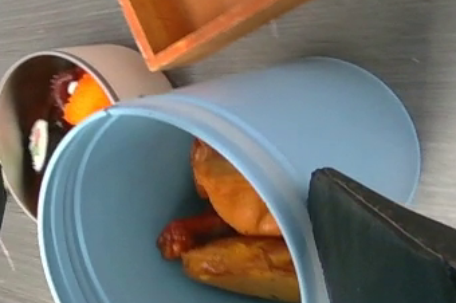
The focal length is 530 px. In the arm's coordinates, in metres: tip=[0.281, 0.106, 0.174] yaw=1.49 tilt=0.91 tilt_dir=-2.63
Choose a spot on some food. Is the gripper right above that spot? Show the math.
Food: at (230, 247)
Spot straight below the gripper: (338, 105)
Offset right in the picture ≈ -0.013 m
Offset up in the picture ≈ -0.050 m
Picture right, in the arm's axes = (cos(yaw), sin(yaw)) = (cos(1.49), sin(1.49)) = (0.081, 0.997)
Picture up, in the arm's axes = (-sin(yaw), cos(yaw)) = (-0.997, 0.081)
Move = offset right × picture right + offset up × picture up = -0.013 × (0.081, 0.997) + (-0.050) × (-0.997, 0.081) = (0.049, -0.017) m
Goal = tip + move = (0.281, 0.106) + (0.049, -0.017) = (0.330, 0.089) m
Length of the move = √(0.049² + (-0.017)²) = 0.052 m
Lined up (within 0.02 m)? 0.052 ≥ 0.02, so no
